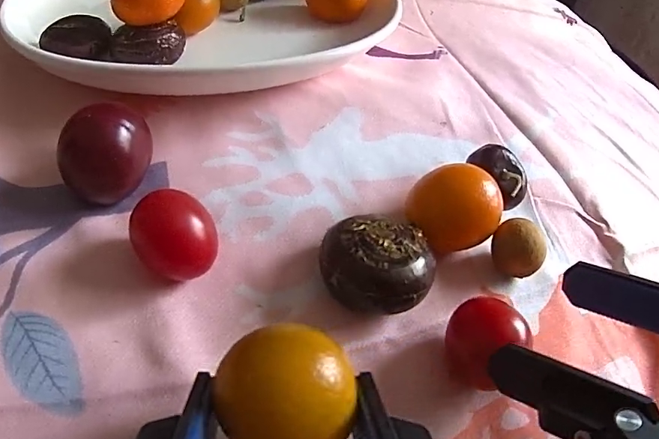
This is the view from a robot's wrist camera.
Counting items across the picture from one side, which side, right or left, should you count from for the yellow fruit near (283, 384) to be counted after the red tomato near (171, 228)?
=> Left.
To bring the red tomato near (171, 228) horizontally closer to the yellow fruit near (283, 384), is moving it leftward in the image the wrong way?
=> Yes.
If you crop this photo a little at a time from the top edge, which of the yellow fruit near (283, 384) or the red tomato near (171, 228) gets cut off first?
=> The red tomato.
